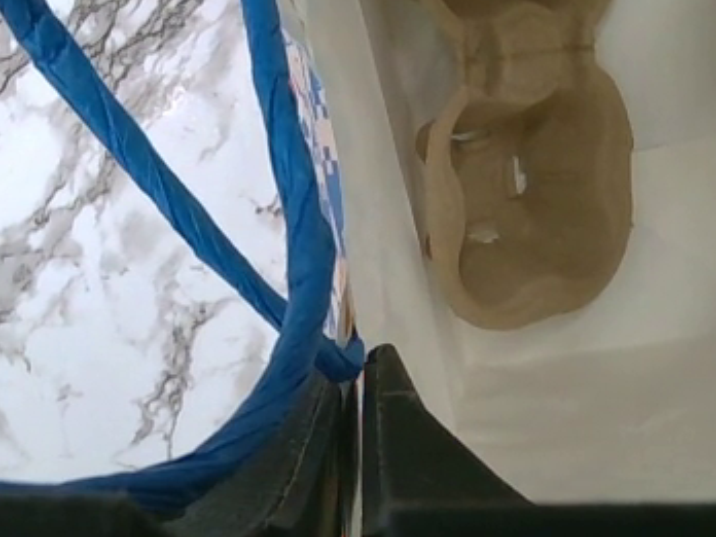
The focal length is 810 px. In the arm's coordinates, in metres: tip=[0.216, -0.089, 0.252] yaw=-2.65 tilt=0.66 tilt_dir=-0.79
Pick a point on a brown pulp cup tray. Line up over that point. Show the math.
Brown pulp cup tray: pixel (521, 93)
Spot straight below the gripper: (487, 184)
Offset right in the image ≈ 0.015 m
Offset up in the image ≈ 0.039 m
Image right, in the arm's axes = (cos(yaw), sin(yaw)) = (cos(-2.65), sin(-2.65)) = (-0.882, -0.472)
Image up, in the arm's axes = (-sin(yaw), cos(yaw)) = (0.472, -0.882)
Move = offset right × image right + offset up × image up = 0.015 × (-0.882, -0.472) + 0.039 × (0.472, -0.882) = (0.005, -0.041) m
Goal = tip + move = (0.216, -0.089) + (0.005, -0.041) = (0.221, -0.130) m
Length of the move = √(0.005² + (-0.041)²) = 0.041 m
Already lined up (within 0.02 m)? 0.041 ≥ 0.02, so no
